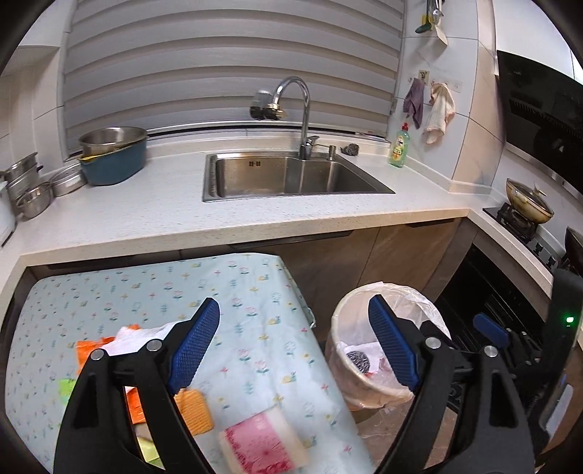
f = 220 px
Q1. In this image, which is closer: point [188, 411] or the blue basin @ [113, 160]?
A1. Point [188, 411] sits closer.

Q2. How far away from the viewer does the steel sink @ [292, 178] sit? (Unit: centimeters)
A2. Roughly 93.2 cm from the viewpoint.

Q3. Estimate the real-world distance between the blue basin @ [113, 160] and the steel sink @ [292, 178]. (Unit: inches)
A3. Looks like 27.6 in.

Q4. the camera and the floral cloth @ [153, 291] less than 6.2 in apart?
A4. No.

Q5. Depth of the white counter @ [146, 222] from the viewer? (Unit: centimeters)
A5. 40.6 cm, roughly.

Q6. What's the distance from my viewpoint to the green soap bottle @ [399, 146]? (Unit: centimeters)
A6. I'd estimate 91.4 cm.

